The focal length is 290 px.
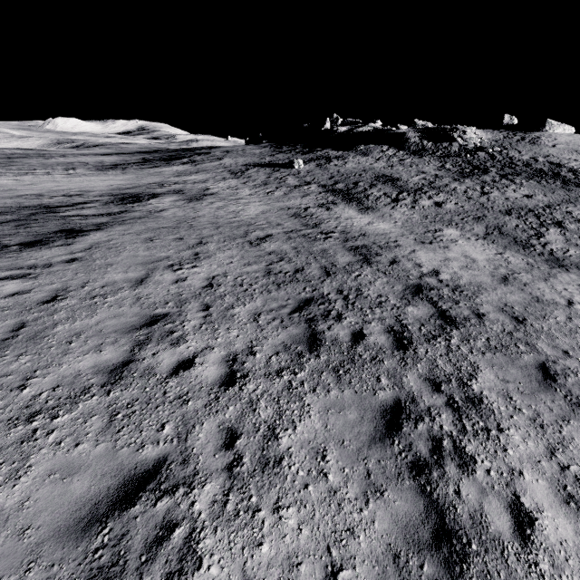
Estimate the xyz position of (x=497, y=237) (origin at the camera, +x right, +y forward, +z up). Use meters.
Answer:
(11.64, 16.23, 2.92)

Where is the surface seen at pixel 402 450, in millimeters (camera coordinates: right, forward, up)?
(1796, 4617, -2561)

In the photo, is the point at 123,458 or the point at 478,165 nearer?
the point at 123,458

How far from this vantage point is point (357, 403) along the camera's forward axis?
17.7 feet

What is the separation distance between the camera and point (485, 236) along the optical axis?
16500mm

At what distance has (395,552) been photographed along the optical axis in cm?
347

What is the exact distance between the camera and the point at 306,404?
210 inches

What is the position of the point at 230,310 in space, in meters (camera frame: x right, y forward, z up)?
(-1.63, 7.97, -0.56)

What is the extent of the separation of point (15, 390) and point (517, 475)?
8.29m

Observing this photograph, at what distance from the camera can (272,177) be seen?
99.9 feet

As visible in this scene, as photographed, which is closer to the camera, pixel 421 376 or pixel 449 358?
pixel 421 376

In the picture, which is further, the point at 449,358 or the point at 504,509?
the point at 449,358

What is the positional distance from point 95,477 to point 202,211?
15655mm

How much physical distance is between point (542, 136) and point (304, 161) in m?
37.9

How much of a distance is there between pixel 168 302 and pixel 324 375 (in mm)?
4849

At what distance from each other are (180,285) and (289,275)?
3.62 metres

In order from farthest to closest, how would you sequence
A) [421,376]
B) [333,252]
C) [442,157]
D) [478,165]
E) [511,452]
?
[442,157]
[478,165]
[333,252]
[421,376]
[511,452]

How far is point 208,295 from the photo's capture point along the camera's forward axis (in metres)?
8.61

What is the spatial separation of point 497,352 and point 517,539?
4.32m

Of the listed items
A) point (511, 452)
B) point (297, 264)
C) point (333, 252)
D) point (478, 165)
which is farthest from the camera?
point (478, 165)

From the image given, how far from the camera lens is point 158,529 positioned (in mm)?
3410

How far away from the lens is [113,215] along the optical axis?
1577 centimetres

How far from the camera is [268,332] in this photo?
724 cm
